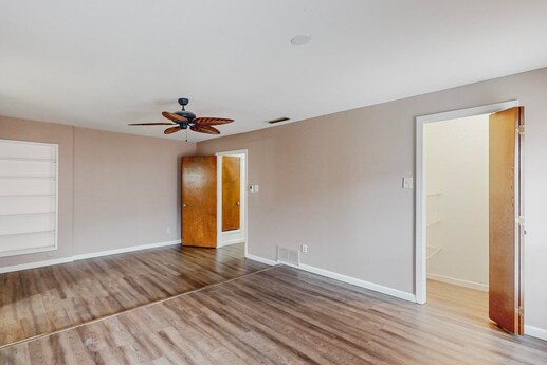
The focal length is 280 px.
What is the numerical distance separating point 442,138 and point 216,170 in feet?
13.6

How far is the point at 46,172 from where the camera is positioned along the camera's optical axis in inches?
174

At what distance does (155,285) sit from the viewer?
12.1 ft

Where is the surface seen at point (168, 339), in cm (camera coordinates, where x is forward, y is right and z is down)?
(239, -95, 140)

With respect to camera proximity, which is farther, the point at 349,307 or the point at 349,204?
the point at 349,204

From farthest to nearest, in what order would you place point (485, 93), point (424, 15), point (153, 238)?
point (153, 238) > point (485, 93) > point (424, 15)

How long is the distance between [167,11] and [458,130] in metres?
4.14

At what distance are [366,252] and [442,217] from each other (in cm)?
147

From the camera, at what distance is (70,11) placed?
159 cm

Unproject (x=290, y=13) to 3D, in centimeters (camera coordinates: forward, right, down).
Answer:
(172, 10, -104)

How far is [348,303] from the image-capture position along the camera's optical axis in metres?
3.31

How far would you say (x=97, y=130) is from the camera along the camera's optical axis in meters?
5.00

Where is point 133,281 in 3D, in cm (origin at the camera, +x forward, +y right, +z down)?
(378, -201, 142)

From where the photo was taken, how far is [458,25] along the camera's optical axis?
197 centimetres

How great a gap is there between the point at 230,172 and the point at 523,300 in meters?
5.37

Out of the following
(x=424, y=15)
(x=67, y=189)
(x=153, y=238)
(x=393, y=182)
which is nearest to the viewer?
(x=424, y=15)

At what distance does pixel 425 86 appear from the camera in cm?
310

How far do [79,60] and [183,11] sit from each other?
4.16 feet

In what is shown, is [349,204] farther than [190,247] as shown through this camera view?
No

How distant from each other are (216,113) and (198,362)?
3.07 m

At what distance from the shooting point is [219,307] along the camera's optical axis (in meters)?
3.08

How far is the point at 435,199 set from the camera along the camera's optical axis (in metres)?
4.43

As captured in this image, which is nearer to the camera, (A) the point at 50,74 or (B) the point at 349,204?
(A) the point at 50,74
